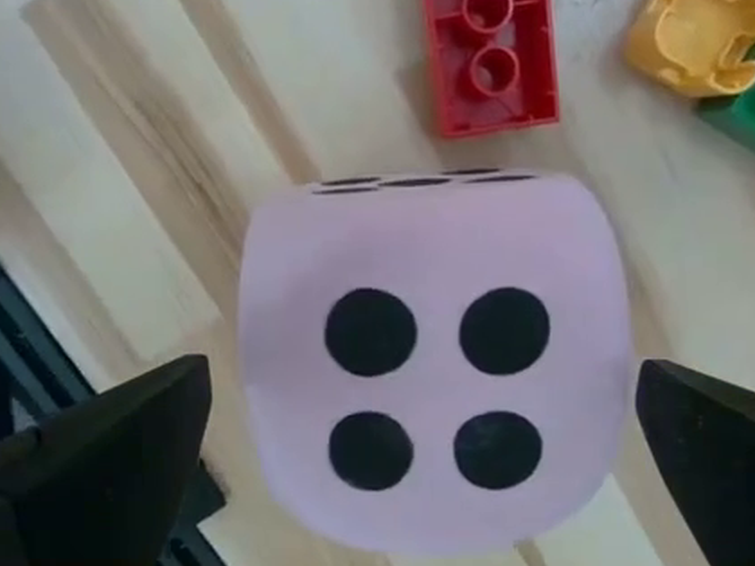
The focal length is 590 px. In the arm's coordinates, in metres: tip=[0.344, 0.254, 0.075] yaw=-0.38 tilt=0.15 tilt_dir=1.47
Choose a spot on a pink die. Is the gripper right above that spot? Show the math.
Pink die: pixel (437, 356)
Where the gripper would land: (428, 379)
Offset right in the image ≈ 0.001 m
Offset up in the image ≈ 0.007 m
Image right, in the arm's axes = (cos(yaw), sin(yaw)) = (cos(-0.38), sin(-0.38)) = (0.929, -0.371)
Image up, in the arm's axes = (-sin(yaw), cos(yaw)) = (0.371, 0.929)
Move = offset right × image right + offset up × image up = 0.001 × (0.929, -0.371) + 0.007 × (0.371, 0.929) = (0.004, 0.006) m
Target = tip + move = (0.344, 0.254) + (0.004, 0.006) = (0.348, 0.260) m
Length of the move = √(0.004² + 0.006²) = 0.007 m
Lined up (within 0.02 m)? 0.007 < 0.02, so yes
